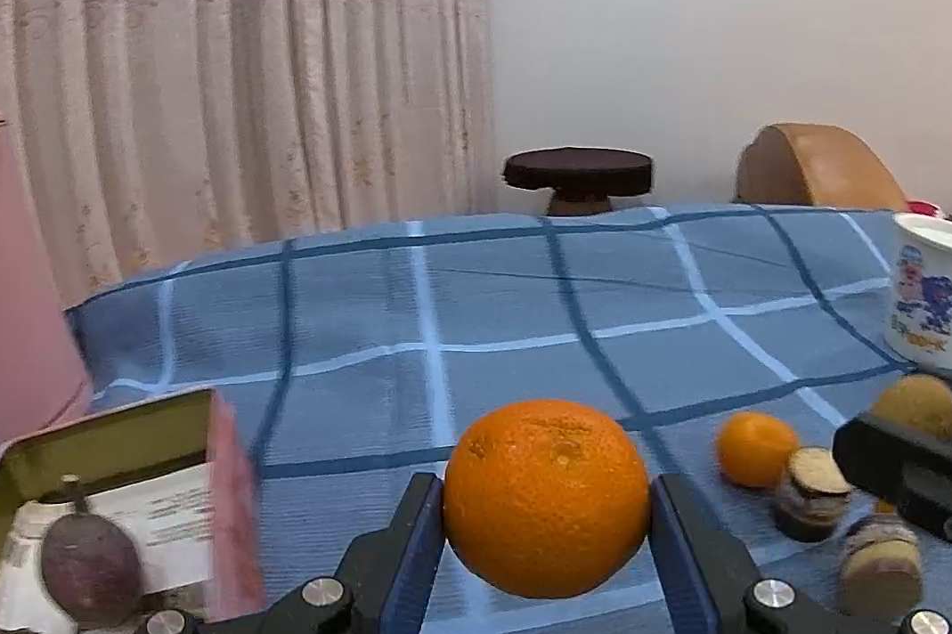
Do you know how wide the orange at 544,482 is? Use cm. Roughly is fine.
4 cm
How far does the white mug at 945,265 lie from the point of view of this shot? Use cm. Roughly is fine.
30 cm
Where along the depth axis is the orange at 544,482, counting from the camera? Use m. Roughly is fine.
0.10 m
